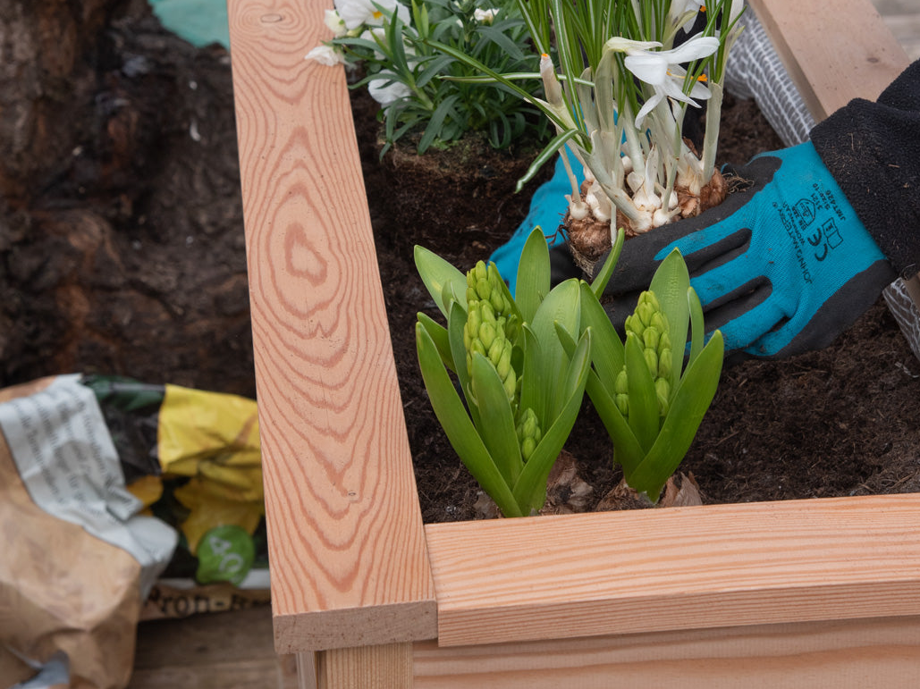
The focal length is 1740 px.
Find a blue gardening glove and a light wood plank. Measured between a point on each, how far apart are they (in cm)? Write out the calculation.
Blue gardening glove: at (769, 258), depth ≈ 110.7 cm
Light wood plank: at (322, 332), depth ≈ 106.9 cm
Gap across the image ≈ 28.4 cm
Depth gap = 110.7 - 106.9 = 3.8 cm
Total distance = sqrt(gap across the image^2 + depth gap^2) = sqrt(28.4^2 + 3.8^2) = 28.7 cm
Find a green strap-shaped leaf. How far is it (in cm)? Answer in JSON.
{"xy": [461, 428], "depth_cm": 98.6}
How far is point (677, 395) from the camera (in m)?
0.999
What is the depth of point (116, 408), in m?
1.556
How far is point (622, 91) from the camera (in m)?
1.120
